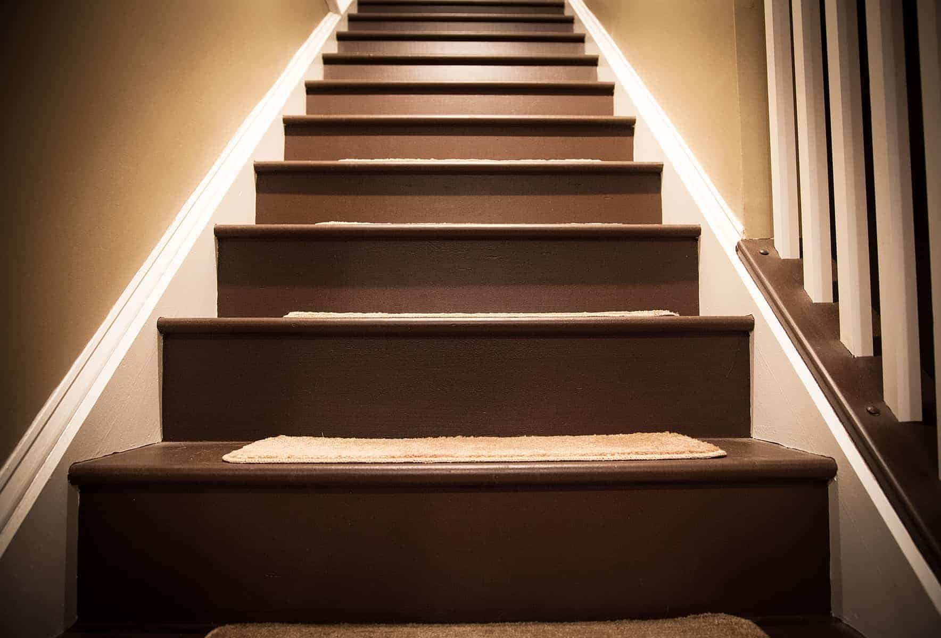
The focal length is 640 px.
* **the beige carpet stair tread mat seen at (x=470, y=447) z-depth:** 89.1 cm
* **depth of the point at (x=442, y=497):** 81.0 cm
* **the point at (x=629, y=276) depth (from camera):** 118.8 cm
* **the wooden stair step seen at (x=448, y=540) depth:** 80.6 cm
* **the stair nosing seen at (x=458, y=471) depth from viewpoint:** 80.1 cm
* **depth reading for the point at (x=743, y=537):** 81.0 cm
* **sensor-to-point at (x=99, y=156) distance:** 93.1 cm
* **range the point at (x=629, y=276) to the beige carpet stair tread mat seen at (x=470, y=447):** 48.9 cm
